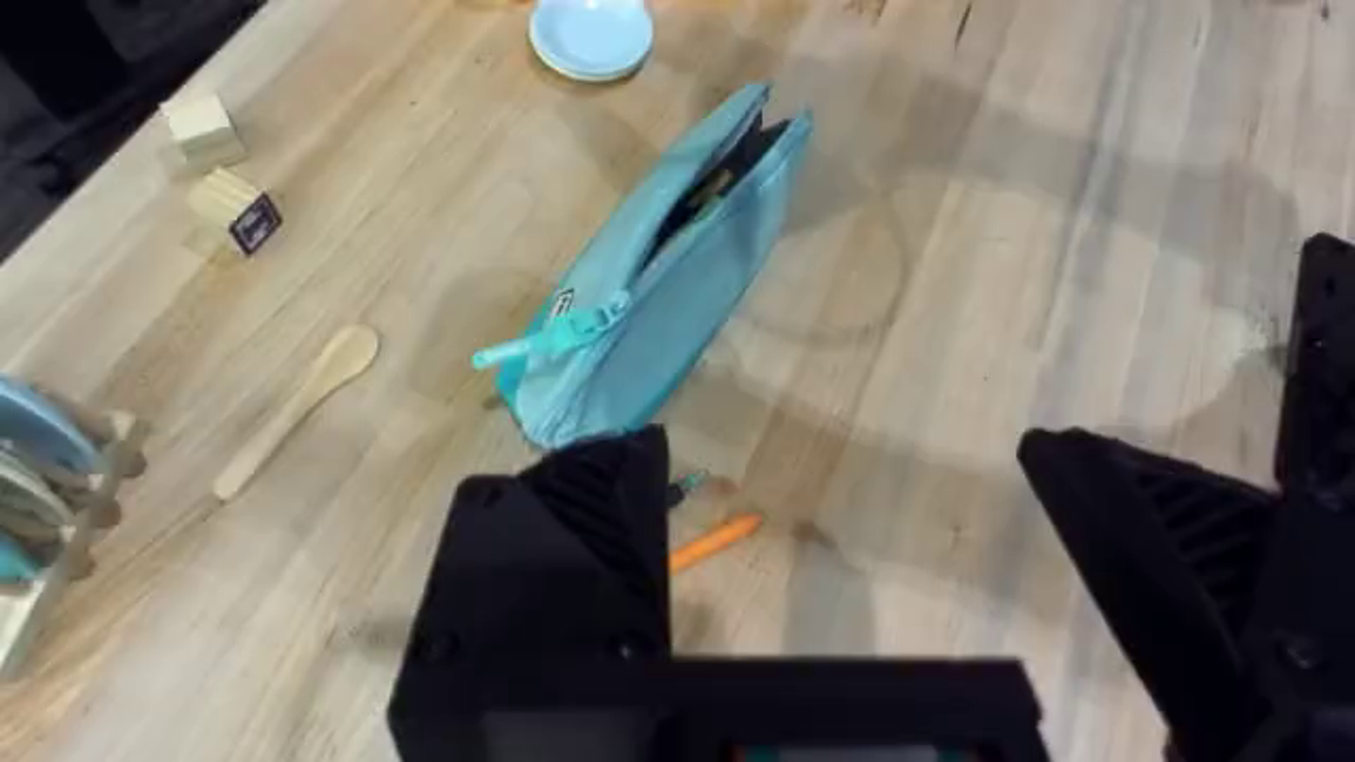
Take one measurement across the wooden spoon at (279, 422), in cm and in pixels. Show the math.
Physical size ≈ 11.0 cm
Opposite edges: (213, 489), (371, 330)
Apparent size = sqrt((371 - 213)^2 + (489 - 330)^2) = 224 px
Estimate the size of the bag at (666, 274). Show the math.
Physical size ≈ 21.7 cm
Opposite edges: (523, 427), (810, 121)
Apparent size = sqrt((810 - 523)^2 + (427 - 121)^2) = 420 px
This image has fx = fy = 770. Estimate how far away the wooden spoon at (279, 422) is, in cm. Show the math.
Depth = focal length * physical size / apparent size = 770 * 11.0 / 224 = 37.8 cm
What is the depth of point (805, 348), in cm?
45.5
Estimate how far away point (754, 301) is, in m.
0.462
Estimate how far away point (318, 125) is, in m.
0.469
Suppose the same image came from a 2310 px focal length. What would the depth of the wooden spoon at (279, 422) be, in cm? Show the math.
Depth = focal length * physical size / apparent size = 2310 * 11.0 / 224 = 113.4 cm
